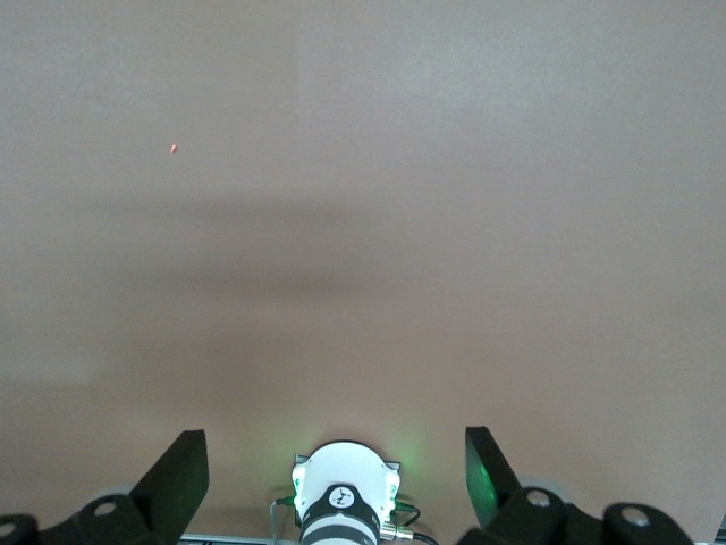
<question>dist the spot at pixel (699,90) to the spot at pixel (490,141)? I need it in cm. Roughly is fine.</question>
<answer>27</answer>
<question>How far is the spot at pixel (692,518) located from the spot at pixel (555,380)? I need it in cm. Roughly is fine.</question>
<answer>39</answer>
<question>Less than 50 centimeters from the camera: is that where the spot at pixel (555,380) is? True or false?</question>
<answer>false</answer>
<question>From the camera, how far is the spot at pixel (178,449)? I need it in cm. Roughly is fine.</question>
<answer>13</answer>
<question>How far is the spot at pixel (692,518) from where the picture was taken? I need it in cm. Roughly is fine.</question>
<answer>79</answer>
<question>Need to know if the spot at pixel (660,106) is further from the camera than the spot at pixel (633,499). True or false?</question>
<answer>false</answer>
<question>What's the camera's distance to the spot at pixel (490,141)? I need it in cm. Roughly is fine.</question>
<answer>60</answer>
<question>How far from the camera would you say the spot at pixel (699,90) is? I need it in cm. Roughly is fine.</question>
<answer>57</answer>
